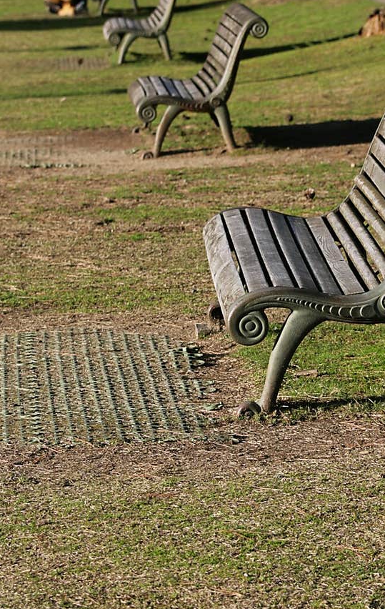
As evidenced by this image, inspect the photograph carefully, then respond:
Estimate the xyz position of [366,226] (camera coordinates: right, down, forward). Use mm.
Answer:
(752, -337, 5981)

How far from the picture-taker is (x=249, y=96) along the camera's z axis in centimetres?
1352

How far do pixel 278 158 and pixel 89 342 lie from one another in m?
4.47

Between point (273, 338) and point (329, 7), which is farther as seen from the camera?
point (329, 7)

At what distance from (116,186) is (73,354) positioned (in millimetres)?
3764

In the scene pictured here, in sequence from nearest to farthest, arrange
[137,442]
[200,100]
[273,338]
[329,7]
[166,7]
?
[137,442] < [273,338] < [200,100] < [166,7] < [329,7]

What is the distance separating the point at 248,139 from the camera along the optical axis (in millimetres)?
10882

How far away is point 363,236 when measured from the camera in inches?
223

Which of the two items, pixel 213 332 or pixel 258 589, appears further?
pixel 213 332

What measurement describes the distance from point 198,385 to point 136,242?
2.50m

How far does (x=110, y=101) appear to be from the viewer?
13474 millimetres

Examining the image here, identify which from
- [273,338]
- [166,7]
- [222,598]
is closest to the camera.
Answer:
[222,598]

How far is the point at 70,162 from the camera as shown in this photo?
1055cm

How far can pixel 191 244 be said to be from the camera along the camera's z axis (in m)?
7.88

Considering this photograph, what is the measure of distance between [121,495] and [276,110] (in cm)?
840

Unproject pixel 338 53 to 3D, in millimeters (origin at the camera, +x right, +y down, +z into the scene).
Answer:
(1612, -2758, 15207)

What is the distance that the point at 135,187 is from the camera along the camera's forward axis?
953 cm

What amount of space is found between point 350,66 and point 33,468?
402 inches

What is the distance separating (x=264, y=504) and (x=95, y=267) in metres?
3.25

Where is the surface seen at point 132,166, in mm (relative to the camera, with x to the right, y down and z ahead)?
(-446, -1022, 10323)

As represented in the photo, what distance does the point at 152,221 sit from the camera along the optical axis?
8.50m

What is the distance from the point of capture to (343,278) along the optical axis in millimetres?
5240

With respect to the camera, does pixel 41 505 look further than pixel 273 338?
No
